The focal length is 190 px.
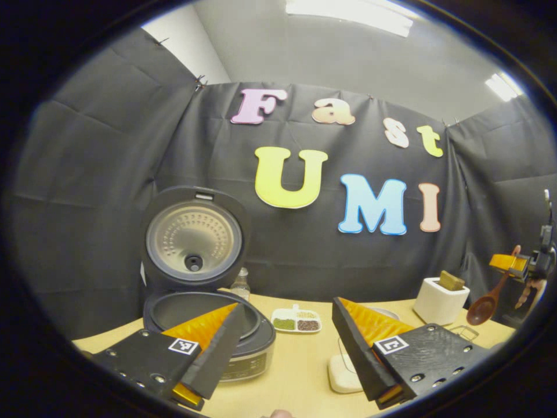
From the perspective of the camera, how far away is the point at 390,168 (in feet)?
2.759

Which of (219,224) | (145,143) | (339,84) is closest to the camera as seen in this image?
(219,224)

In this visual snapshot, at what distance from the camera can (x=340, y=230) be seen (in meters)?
0.815

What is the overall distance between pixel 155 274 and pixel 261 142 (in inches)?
32.77

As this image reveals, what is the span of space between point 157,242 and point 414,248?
108.0 cm

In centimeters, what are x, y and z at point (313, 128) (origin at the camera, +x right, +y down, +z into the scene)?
(18.6, -50.5, 92.2)

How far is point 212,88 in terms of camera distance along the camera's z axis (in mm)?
1013

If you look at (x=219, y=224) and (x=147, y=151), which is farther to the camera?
(x=147, y=151)

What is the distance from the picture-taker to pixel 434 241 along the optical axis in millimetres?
756

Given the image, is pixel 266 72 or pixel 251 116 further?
pixel 266 72

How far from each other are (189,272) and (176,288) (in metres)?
0.060

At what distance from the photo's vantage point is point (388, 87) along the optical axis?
5.572ft

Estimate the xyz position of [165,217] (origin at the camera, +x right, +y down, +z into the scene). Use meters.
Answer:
(-0.218, 0.018, 0.310)

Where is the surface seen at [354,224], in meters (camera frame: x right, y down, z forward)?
(0.354, 0.085, 0.812)

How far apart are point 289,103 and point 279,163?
19.84 inches

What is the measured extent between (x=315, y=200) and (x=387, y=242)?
0.438m

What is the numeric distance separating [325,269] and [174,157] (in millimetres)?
1006

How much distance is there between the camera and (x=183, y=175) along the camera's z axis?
842 mm

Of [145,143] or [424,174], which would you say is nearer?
[145,143]

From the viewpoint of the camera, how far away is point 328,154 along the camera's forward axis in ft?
2.898

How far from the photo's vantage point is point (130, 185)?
2.111 feet

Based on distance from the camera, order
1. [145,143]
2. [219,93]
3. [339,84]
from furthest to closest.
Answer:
[339,84]
[219,93]
[145,143]

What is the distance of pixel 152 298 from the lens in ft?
0.908
